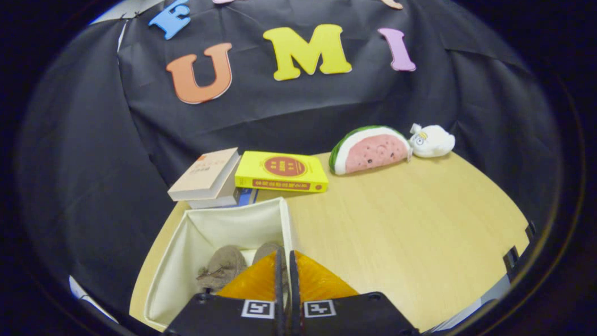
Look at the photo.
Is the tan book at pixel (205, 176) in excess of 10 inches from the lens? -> yes
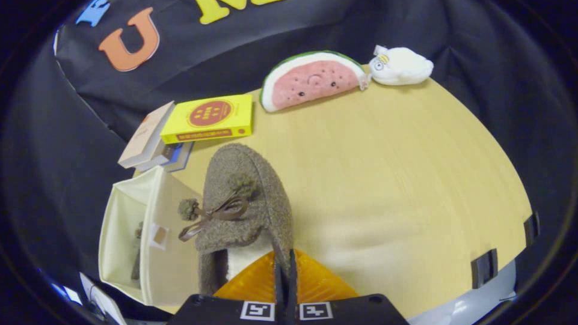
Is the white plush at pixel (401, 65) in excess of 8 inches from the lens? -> yes
